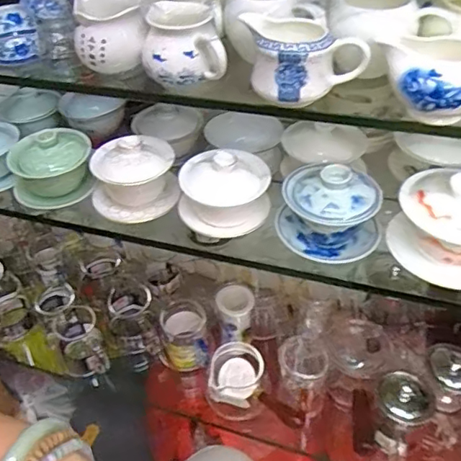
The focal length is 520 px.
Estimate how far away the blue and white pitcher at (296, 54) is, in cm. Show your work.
Edge pixels: (254, 60), (370, 60)
Physical span ≈ 10.0 cm
Span in the image = 370 − 254 = 116 px
Depth = focal length × physical span / span in the image = 520 × 10.0 / 116 = 44.8 cm
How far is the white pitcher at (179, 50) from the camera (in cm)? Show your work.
Edge pixels: (176, 1), (176, 89)
Physical span ≈ 8.3 cm
Span in the image = 89 − 1 = 88 px
Depth = focal length × physical span / span in the image = 520 × 8.3 / 88 = 49.0 cm
